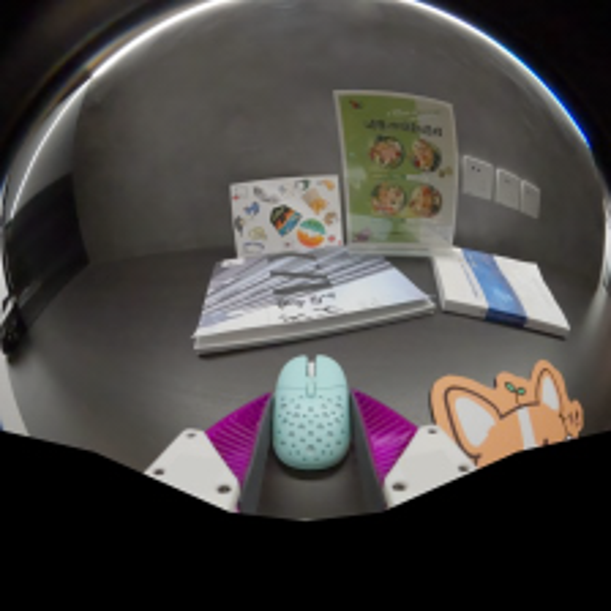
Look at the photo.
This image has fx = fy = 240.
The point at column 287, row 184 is 13.6 cm above the work surface.
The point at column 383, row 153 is 19.9 cm above the work surface.
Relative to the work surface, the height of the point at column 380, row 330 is 0.0 cm.
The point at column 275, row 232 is 4.9 cm above the work surface.
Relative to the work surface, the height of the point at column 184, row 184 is 16.8 cm.
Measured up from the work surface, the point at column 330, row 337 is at 0.0 cm.
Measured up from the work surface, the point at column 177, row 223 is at 7.7 cm.
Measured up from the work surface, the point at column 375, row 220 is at 7.7 cm.
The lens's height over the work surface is 18.6 cm.
